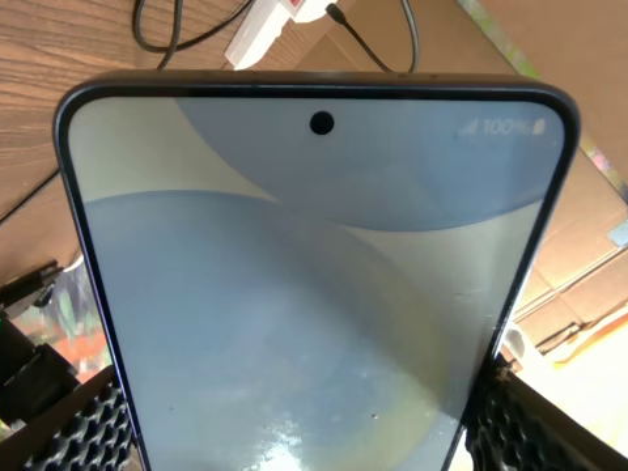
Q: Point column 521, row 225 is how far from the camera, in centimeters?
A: ~6.9 centimetres
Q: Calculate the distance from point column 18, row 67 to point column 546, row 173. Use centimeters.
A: ~28.6 centimetres
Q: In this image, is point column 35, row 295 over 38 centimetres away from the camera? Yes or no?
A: yes
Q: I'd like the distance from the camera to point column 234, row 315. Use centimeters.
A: ~7.6 centimetres
